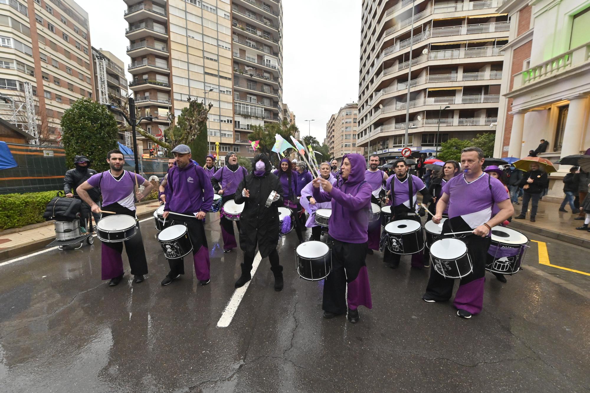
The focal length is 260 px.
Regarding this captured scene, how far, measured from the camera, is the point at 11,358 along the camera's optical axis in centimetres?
247

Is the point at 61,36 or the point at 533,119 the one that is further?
the point at 61,36

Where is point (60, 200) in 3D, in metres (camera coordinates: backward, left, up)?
(-5.54, 5.05, -0.08)

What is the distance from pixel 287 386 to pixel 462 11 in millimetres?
43405

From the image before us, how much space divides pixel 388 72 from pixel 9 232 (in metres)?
41.7

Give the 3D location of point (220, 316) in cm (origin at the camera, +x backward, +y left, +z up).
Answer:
(-315, 91, -148)

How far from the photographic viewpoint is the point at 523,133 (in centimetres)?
1590

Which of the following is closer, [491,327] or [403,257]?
[491,327]

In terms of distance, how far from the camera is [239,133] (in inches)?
1986

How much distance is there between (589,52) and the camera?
1166 centimetres

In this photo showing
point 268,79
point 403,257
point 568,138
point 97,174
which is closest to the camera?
point 97,174

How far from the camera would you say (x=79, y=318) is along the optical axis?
311 cm

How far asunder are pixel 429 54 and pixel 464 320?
38.4m

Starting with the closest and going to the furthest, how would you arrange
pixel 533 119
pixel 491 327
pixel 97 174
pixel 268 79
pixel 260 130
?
pixel 491 327 < pixel 97 174 < pixel 533 119 < pixel 260 130 < pixel 268 79

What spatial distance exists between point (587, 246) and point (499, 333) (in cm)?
594

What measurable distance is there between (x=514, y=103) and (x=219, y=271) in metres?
20.5

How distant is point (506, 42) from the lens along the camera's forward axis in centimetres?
3159

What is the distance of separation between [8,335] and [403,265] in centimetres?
563

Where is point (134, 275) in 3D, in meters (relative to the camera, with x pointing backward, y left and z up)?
(-4.11, 2.57, -1.26)

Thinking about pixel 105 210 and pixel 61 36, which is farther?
pixel 61 36

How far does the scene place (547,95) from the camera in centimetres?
1384

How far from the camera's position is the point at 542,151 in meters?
12.4

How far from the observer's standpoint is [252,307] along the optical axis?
3.37 m
